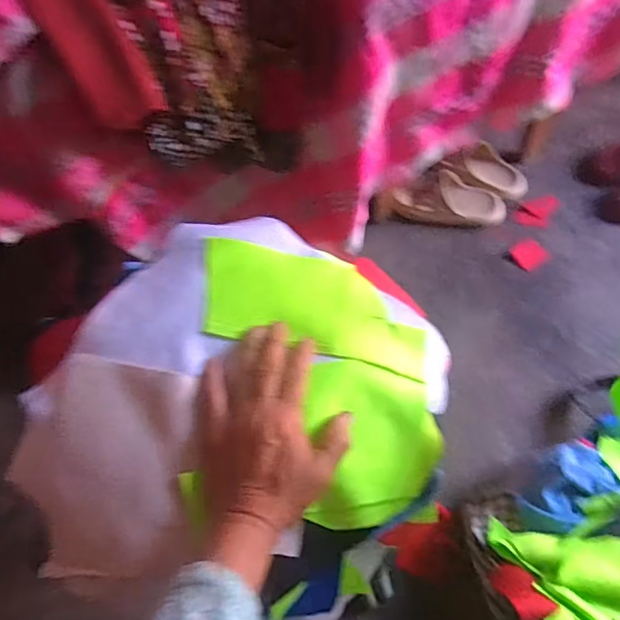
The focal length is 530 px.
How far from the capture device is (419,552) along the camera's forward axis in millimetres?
787

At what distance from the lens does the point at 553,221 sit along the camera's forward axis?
3.482 ft

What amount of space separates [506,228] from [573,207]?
0.489 ft

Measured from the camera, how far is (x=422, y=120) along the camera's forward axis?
0.687 meters

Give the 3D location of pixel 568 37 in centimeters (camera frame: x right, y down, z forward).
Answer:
(32.1, -33.9, 65.6)

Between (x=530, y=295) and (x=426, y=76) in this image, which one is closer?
(x=426, y=76)

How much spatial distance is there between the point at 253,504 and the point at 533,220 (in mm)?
914

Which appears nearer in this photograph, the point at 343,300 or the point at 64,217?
the point at 343,300

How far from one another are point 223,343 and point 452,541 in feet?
1.804

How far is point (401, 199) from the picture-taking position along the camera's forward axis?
1035 mm

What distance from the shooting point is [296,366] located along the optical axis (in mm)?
421

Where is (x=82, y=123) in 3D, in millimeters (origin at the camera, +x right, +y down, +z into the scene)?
(-233, -191, 540)

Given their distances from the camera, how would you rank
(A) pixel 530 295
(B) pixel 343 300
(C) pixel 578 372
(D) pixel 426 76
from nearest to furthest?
(B) pixel 343 300
(D) pixel 426 76
(C) pixel 578 372
(A) pixel 530 295

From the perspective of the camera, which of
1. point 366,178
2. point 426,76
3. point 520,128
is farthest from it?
point 520,128

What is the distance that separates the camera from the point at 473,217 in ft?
3.423

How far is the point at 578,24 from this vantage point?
65.0 cm

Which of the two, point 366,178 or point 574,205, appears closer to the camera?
point 366,178

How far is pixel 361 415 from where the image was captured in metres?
0.420

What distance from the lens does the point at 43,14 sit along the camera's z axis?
498mm

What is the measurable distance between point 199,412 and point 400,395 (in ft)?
0.529

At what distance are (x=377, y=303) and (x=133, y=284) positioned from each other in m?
0.223

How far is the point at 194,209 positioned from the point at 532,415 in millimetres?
616

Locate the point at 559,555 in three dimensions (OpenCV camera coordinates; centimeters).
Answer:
(32.0, 31.6, 67.8)
